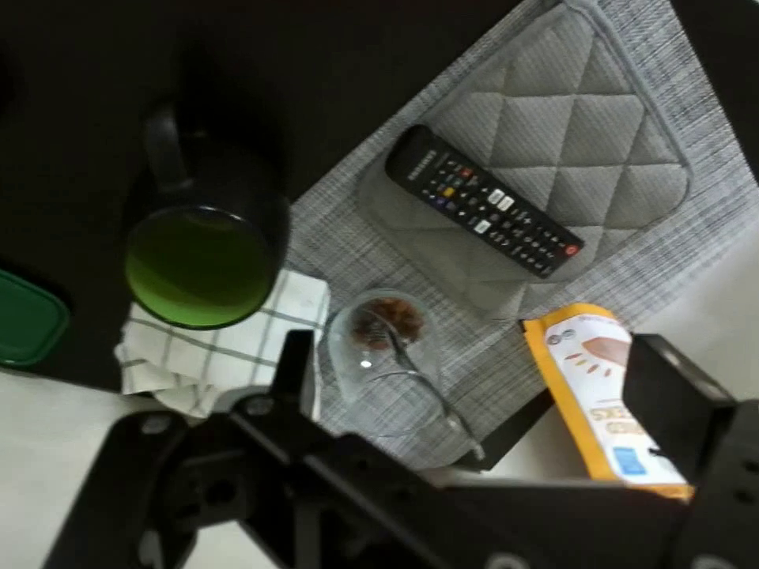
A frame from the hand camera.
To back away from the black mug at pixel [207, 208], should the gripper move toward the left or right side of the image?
Right
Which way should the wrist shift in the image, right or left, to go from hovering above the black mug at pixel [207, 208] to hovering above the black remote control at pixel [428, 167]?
Right
